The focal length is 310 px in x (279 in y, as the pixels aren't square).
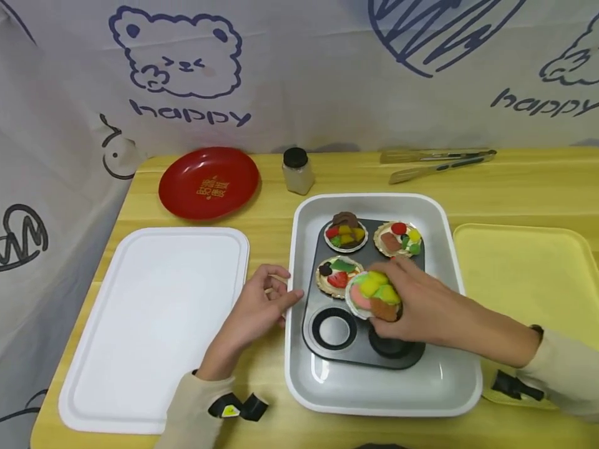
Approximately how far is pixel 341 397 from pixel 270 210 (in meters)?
0.38

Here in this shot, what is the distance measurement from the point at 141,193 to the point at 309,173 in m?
0.36

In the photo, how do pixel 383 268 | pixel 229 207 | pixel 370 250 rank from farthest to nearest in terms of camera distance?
pixel 229 207 > pixel 370 250 > pixel 383 268

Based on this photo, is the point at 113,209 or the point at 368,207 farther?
the point at 113,209

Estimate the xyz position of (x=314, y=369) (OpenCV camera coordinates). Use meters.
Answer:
(0.023, 0.232, 0.452)

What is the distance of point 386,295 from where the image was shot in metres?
0.38

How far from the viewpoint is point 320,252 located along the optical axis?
0.54m

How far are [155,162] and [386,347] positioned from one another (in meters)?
0.63

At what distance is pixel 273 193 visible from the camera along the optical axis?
25.69 inches

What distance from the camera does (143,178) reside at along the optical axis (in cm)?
69.6

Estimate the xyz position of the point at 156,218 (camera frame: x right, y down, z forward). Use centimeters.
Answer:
(-28.2, -1.4, 63.0)

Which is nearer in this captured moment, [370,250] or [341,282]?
[341,282]

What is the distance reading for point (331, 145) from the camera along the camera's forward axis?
0.69 meters

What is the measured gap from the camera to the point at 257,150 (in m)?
0.68

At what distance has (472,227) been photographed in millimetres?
552

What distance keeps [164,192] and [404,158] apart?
48.8 centimetres

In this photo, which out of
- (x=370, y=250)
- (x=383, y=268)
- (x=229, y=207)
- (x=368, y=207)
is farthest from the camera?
(x=229, y=207)

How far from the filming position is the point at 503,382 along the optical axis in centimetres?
33.9

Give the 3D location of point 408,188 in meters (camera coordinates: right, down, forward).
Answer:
(0.214, -0.079, 0.605)

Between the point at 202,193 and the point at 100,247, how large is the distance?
23.6 centimetres

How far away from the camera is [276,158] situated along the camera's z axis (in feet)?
2.26

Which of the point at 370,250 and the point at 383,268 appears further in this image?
the point at 370,250

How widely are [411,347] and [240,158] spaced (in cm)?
49.7
